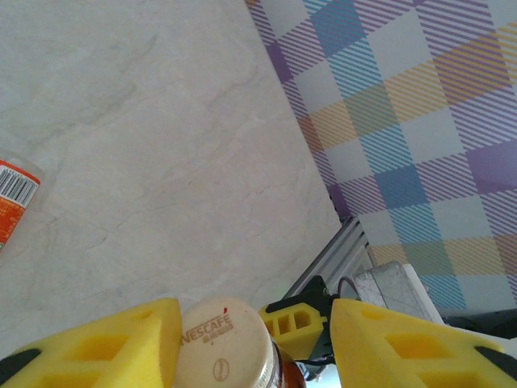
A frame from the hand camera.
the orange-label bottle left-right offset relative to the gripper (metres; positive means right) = -0.201
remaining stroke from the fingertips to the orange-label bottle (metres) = 0.177
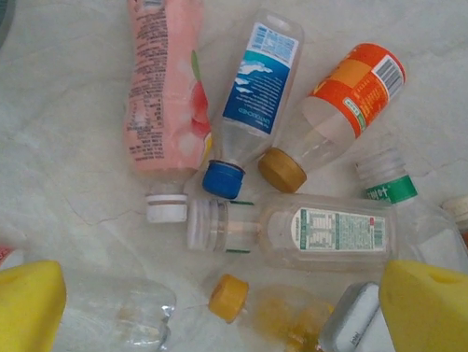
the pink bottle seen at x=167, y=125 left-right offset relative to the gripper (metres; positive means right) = -0.037
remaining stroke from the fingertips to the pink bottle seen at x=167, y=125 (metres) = 0.171
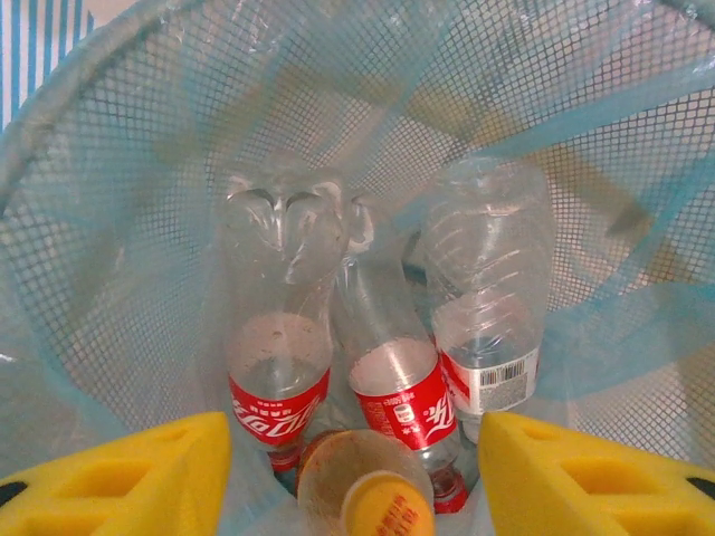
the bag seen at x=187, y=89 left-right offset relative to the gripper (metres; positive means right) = -0.055
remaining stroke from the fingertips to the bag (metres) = 0.088
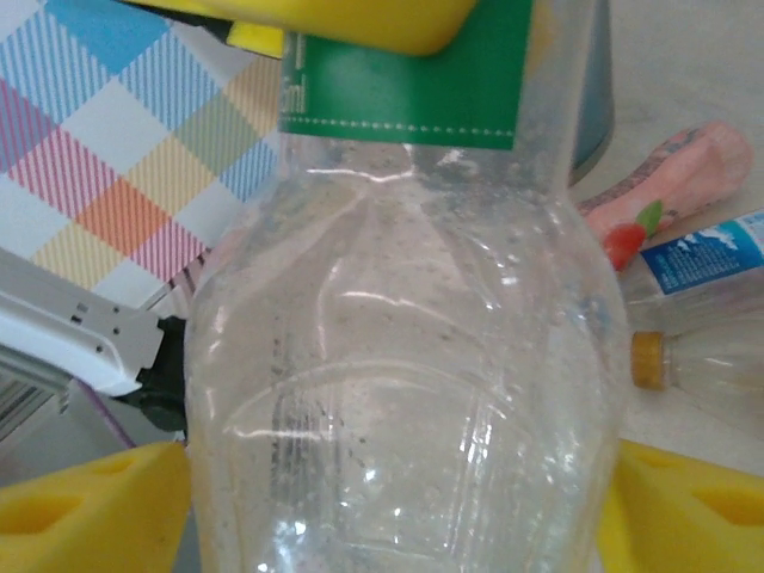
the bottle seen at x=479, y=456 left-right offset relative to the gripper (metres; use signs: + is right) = +0.023
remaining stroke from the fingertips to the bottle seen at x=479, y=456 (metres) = 0.015
